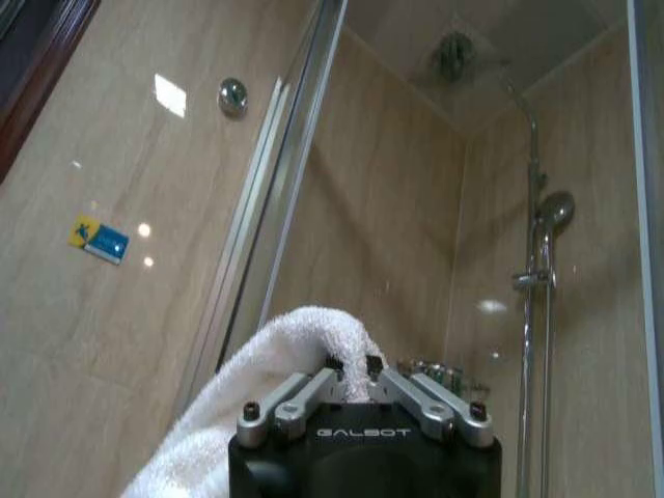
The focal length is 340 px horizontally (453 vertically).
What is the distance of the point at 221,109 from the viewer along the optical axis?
1049 millimetres

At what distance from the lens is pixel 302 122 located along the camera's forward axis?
2.124 ft

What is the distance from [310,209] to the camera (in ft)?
3.705

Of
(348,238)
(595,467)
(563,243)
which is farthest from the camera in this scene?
(348,238)

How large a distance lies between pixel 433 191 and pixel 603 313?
709mm

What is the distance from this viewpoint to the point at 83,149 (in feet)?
2.863

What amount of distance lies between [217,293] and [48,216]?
426 mm

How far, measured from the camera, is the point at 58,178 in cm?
84.0

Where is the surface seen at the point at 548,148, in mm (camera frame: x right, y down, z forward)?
(668, -248, 1057)

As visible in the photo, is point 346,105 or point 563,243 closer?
point 563,243

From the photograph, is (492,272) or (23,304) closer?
(23,304)

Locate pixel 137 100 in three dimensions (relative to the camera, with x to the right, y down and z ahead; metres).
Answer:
(-0.562, -0.326, 0.948)

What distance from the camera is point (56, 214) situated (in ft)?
2.716

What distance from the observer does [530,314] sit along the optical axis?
93.2cm

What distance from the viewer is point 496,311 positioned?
3.416ft

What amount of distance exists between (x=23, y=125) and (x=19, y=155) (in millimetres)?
56

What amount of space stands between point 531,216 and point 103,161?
1.220 m

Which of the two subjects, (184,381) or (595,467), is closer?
(595,467)

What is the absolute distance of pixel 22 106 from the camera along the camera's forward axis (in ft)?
2.684

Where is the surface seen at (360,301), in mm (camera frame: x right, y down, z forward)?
(85, 123, 1175)

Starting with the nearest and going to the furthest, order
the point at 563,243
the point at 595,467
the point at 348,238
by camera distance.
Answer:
the point at 595,467, the point at 563,243, the point at 348,238

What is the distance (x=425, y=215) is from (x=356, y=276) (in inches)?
15.17

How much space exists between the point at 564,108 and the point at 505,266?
415mm
